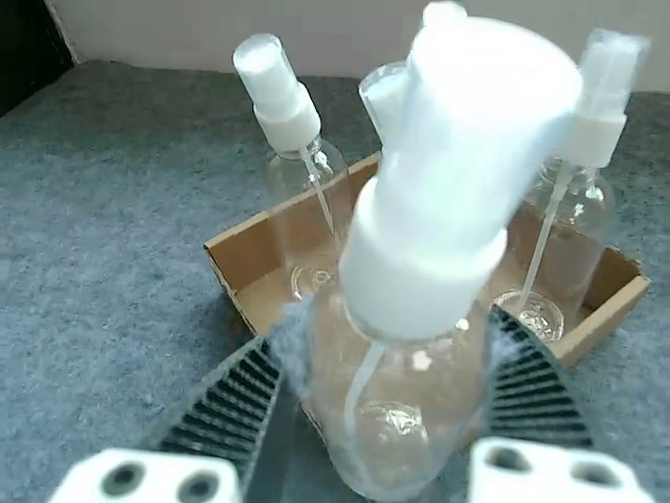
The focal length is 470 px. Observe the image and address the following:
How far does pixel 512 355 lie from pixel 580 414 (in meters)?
0.020

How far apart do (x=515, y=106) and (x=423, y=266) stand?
0.087 feet

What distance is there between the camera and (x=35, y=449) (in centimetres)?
23.5

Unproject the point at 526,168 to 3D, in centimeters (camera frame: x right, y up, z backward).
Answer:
(2.5, 1.0, -6.1)

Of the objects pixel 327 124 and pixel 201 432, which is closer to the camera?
pixel 201 432

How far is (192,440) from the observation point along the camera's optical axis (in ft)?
0.281

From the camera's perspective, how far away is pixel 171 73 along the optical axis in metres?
0.512

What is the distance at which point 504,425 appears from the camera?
0.085m

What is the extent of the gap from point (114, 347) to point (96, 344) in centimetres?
1.2

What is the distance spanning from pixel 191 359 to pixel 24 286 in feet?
0.464

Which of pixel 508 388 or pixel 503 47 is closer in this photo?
pixel 503 47

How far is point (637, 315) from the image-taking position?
0.254m

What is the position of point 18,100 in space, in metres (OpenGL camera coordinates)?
(-0.333, 0.157, -0.498)

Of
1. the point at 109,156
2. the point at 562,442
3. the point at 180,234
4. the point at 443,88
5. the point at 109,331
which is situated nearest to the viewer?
the point at 443,88

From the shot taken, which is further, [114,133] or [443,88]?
[114,133]

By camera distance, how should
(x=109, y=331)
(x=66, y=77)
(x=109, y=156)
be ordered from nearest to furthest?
(x=109, y=331) < (x=109, y=156) < (x=66, y=77)

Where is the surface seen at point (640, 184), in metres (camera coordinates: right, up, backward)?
(0.208, 0.044, -0.323)

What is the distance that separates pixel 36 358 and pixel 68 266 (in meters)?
0.073

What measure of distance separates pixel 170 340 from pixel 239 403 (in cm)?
19.7

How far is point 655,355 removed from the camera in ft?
0.777

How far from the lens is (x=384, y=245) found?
72 millimetres

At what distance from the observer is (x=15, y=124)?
1.562 feet

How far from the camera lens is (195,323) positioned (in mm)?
280
